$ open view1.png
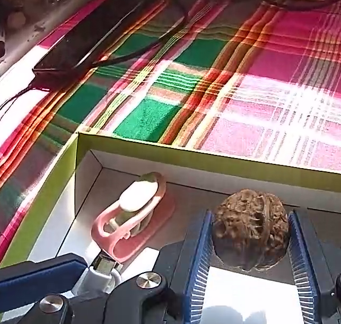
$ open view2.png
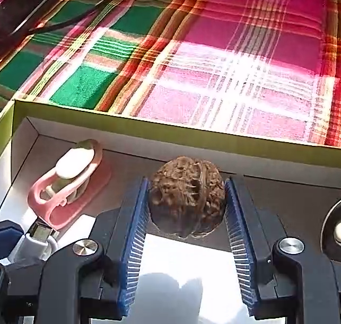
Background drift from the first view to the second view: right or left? left
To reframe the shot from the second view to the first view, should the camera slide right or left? left
